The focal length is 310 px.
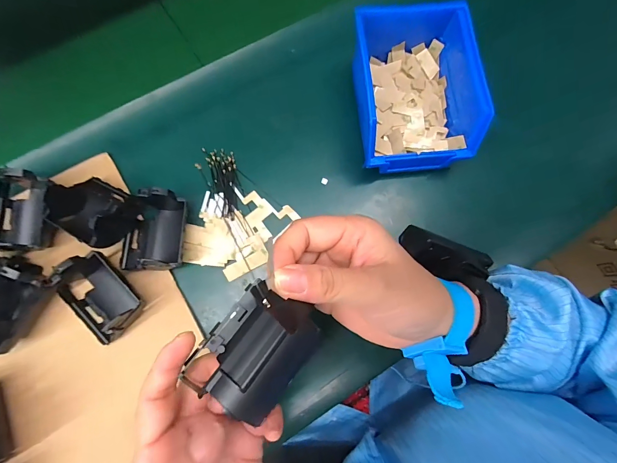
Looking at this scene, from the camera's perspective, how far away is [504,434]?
7.60 inches

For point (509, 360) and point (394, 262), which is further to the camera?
point (509, 360)

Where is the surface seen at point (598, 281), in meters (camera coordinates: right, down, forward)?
(0.427, 0.073, 0.459)

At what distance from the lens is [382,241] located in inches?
6.98

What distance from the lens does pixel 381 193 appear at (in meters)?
0.326

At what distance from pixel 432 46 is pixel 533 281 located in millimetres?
254

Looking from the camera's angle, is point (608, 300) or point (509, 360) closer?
point (509, 360)

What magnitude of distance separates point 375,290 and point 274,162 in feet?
0.689

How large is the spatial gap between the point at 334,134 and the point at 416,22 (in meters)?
0.138

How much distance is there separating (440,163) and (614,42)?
0.596m

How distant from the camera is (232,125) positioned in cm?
32.7

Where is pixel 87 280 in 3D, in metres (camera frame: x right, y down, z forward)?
(-0.206, 0.045, 0.286)

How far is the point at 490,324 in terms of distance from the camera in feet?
0.633

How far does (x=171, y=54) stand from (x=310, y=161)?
259 millimetres

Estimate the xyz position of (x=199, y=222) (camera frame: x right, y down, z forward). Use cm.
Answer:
(-10.6, -0.9, 29.8)

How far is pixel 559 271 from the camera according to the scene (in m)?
0.508

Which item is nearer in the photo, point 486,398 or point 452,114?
point 486,398

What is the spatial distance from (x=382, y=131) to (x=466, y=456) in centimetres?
27.3

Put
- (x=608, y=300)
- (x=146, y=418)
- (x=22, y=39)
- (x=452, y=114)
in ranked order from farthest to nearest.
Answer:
(x=22, y=39) → (x=452, y=114) → (x=608, y=300) → (x=146, y=418)

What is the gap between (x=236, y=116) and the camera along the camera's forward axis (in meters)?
0.328

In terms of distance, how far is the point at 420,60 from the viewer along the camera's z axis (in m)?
0.331

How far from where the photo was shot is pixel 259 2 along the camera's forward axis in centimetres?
41.8

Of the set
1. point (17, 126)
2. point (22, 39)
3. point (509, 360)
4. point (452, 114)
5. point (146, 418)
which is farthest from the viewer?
point (17, 126)
